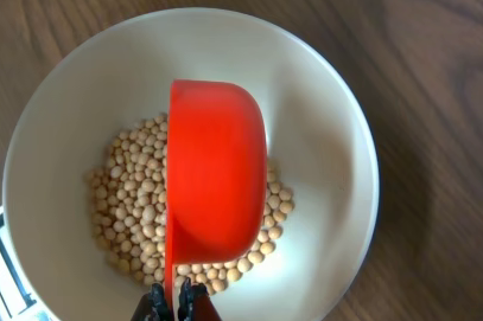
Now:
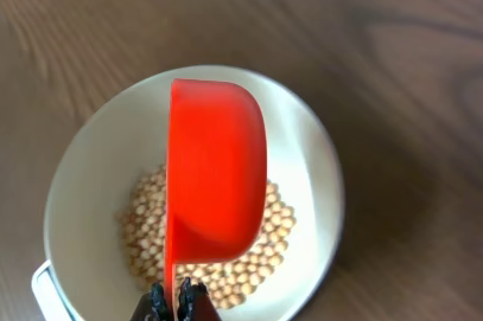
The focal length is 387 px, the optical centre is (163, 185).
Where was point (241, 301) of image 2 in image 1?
[224, 287]
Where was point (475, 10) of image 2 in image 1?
out of view
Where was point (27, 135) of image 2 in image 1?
out of view
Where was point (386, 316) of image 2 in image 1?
[360, 308]
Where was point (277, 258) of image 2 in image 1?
[269, 246]
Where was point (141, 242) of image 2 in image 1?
[115, 211]
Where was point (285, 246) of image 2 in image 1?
[279, 233]
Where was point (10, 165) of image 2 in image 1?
out of view
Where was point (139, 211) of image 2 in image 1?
[114, 173]
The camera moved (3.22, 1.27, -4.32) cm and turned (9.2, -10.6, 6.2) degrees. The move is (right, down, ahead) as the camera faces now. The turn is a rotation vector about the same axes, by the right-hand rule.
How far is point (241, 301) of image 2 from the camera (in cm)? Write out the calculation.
Same point in image 1: (224, 287)
Lens distortion: small
Corrected for the turn = (224, 287) rotated by (-9.2, 10.6, -6.2) degrees = (322, 352)
Shift in x = 322 − 241 = 81 px
Pixels from centre = 322 − 163 = 159 px
Depth = (focal length × move right − pixels from centre × move ahead) ÷ shift = (387 × 3.22 − 159 × (-4.32)) ÷ 81 = (1246.14 − (-686.88)) ÷ 81 = 1933.02 ÷ 81 = 23.9 cm
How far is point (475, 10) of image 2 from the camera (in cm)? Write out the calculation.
Same point in image 1: out of view, so can't triangulate
Estimated depth ≈ 28.8 cm
